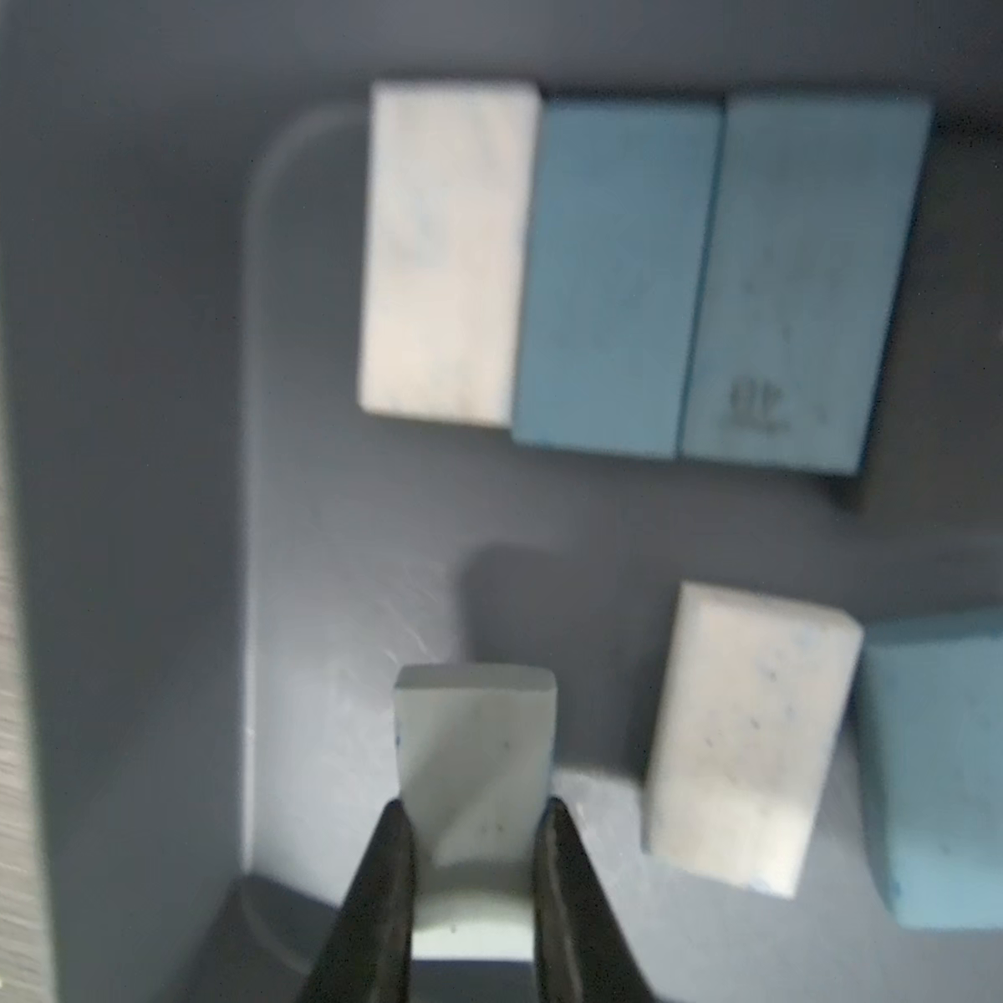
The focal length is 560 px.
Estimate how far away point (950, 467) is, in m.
0.076
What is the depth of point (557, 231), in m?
0.079
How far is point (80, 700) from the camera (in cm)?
8.5
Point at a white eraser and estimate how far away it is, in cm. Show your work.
Location: (450, 134)
Edge pixels: (365, 241), (524, 256)
Size in pixels = sqrt((524 - 365)^2 + (256 - 241)^2) = 160 px
Real size: about 2.4 cm
Depth = focal length * real size / size in pixels = 560 * 2.4 / 160 = 8.4 cm
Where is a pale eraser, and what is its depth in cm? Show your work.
Location: (478, 715)
Edge pixels: (406, 812), (542, 812)
Size in pixels = 542 - 406 = 136 px
Real size: about 2.1 cm
Depth = focal length * real size / size in pixels = 560 * 2.1 / 136 = 8.6 cm
